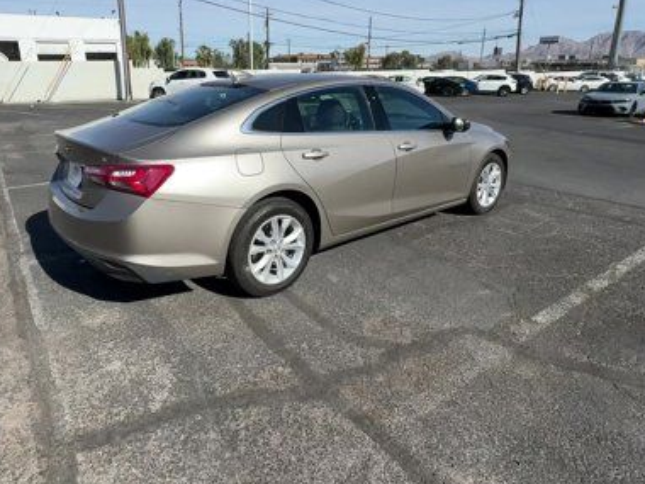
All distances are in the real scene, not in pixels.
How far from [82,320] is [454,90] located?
33.9m

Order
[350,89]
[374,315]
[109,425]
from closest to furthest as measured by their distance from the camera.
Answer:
[109,425]
[374,315]
[350,89]

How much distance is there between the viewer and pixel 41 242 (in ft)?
14.1

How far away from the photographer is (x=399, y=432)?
2.37m

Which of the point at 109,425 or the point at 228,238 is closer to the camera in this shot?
the point at 109,425

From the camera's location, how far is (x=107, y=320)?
10.2ft

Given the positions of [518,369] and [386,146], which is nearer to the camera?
[518,369]

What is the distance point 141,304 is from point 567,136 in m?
12.9

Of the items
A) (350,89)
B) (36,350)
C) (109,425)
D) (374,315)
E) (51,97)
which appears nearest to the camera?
(109,425)

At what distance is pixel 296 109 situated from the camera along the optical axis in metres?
3.53

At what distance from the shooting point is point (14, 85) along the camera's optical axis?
2315 cm

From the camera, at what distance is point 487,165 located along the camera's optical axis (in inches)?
213

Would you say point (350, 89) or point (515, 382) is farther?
point (350, 89)

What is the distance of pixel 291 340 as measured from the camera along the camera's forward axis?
3018mm

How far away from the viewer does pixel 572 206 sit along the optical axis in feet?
20.2

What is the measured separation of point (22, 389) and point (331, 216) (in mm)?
2265

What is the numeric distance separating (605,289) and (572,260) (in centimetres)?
56

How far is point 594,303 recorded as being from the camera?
3.71m

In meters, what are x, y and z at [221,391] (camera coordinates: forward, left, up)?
(2.55, 0.54, -0.76)

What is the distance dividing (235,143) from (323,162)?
0.74 metres

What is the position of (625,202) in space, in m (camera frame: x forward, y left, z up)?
(6.42, -3.84, 0.55)

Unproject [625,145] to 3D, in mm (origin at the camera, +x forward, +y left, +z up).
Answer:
(11708, -7105, 2365)

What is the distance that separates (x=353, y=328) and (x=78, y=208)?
76.8 inches
